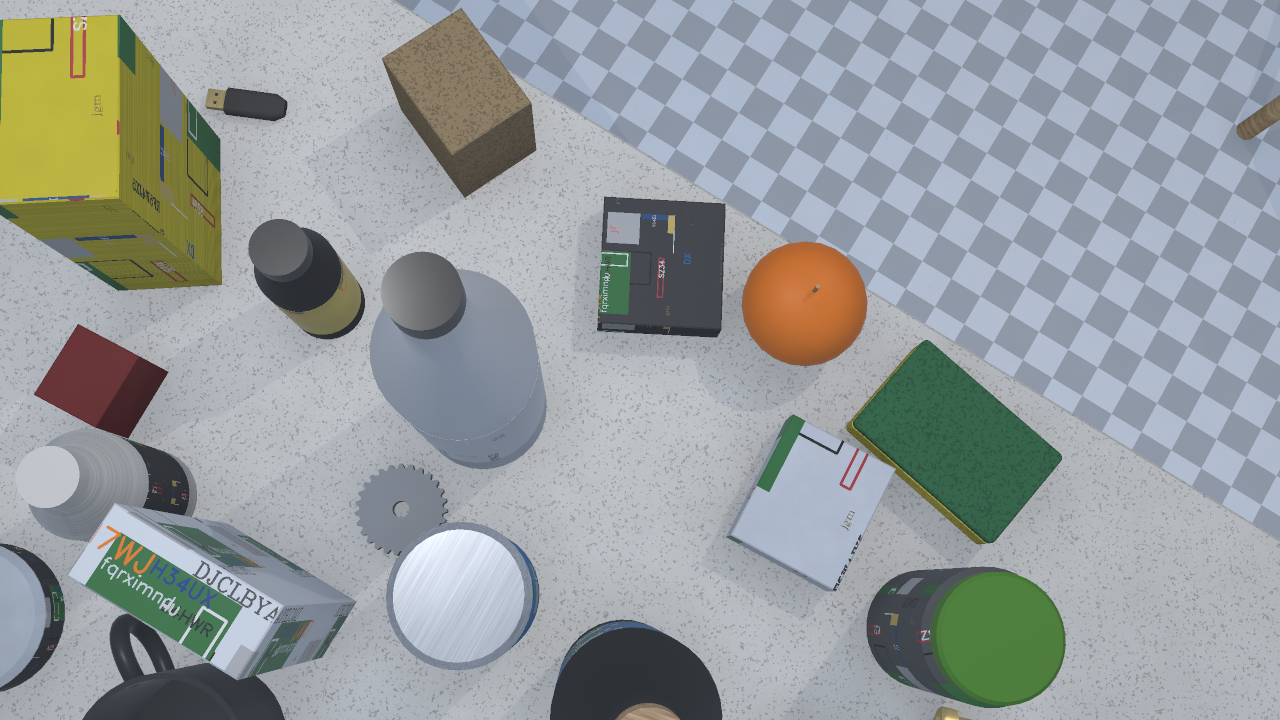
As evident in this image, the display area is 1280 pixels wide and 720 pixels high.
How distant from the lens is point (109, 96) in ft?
1.981

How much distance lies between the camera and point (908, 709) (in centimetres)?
74.0

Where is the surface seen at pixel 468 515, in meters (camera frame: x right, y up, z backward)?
(-0.102, -0.093, -0.749)

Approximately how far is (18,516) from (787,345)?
0.461 metres

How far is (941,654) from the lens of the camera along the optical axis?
1.976 feet

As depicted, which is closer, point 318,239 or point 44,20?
point 44,20

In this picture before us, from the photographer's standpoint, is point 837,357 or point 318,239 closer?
point 318,239

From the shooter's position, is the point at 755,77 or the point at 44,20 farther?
the point at 755,77

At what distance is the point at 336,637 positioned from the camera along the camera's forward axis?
73.3 centimetres

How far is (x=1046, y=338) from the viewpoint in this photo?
174.9 cm

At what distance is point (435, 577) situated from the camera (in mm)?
634

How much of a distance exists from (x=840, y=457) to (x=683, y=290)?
13.6cm

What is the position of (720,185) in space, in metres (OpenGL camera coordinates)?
(0.113, 0.245, -1.767)

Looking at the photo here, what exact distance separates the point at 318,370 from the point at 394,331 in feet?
0.788

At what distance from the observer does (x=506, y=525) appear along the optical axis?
749 millimetres

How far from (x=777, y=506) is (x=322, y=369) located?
28.5 centimetres

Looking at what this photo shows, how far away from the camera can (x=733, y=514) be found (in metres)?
0.756
